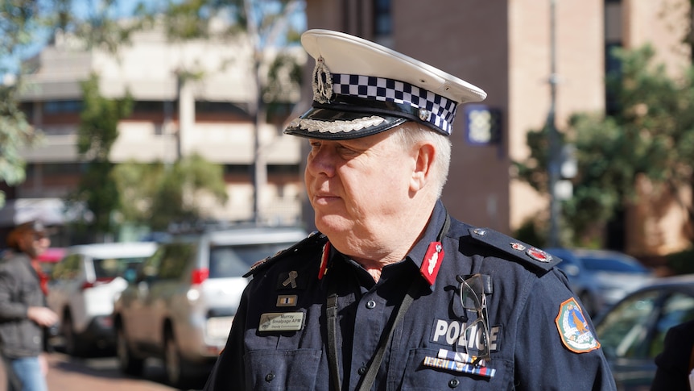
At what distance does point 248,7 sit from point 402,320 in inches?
1308

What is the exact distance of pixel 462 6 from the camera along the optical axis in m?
29.6

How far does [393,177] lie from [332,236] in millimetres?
231

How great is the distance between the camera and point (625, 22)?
29.9 metres

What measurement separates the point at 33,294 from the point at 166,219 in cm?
4366

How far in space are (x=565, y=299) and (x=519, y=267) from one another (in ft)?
0.47

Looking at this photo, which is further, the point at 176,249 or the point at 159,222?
the point at 159,222

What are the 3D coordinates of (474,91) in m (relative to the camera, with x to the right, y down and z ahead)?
(0.35, -0.28, 2.52)

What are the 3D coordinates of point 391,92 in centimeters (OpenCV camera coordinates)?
(12, -28, 250)

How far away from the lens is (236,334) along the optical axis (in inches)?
107

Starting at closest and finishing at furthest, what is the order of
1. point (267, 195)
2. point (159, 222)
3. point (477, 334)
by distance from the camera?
point (477, 334) < point (159, 222) < point (267, 195)

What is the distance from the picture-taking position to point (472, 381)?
2.30 m

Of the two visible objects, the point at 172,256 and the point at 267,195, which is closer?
the point at 172,256

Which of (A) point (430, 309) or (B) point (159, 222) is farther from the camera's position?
(B) point (159, 222)

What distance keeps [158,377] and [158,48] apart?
52.5 meters

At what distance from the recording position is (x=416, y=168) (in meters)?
2.55

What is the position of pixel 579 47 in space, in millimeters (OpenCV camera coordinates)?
(7070, -4509, 28266)

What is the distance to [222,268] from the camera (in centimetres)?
1026

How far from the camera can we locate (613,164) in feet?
84.2

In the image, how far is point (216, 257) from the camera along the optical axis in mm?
10328

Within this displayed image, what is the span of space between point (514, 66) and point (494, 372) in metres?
25.8

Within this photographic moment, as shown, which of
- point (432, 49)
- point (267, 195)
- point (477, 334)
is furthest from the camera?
point (267, 195)

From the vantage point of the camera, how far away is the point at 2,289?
6.61 metres
